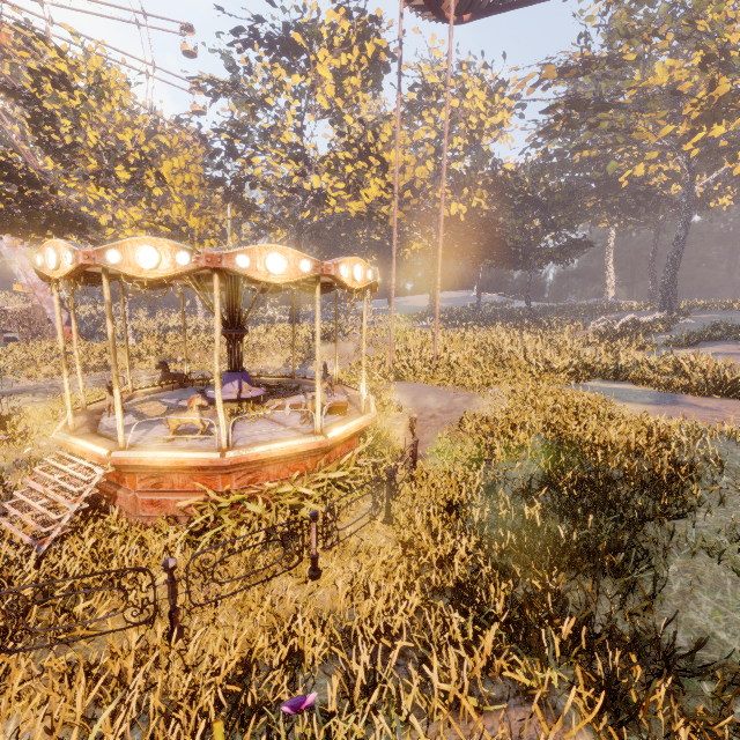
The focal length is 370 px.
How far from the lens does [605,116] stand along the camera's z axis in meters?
32.6

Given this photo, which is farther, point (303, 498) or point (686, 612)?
point (303, 498)

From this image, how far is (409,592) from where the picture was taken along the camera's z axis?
559cm

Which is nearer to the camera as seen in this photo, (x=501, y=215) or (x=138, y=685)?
(x=138, y=685)

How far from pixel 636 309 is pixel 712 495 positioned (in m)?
50.4

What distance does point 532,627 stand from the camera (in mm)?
4066

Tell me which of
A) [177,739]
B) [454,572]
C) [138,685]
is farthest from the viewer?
[454,572]

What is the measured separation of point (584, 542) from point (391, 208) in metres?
39.7

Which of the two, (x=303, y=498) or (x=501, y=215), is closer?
(x=303, y=498)

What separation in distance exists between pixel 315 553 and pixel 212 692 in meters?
2.22

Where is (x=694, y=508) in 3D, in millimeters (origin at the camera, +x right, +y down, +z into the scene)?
(5283, 2251, 6027)

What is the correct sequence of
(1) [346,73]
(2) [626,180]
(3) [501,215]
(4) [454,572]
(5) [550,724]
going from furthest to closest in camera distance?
(3) [501,215] → (2) [626,180] → (1) [346,73] → (4) [454,572] → (5) [550,724]

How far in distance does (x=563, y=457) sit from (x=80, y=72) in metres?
31.6

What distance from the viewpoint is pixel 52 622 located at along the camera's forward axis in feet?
16.2

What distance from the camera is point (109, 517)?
7.34m

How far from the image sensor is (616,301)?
55.9 m

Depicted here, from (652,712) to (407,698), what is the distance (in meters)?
2.26

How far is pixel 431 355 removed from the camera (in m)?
18.2

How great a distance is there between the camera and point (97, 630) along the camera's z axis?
199 inches

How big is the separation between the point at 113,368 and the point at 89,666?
14.6ft

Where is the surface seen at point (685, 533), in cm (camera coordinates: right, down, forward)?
(480, 249, 564)

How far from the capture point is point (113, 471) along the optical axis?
748 cm

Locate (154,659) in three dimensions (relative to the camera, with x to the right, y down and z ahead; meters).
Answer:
(-2.75, 3.70, 4.73)
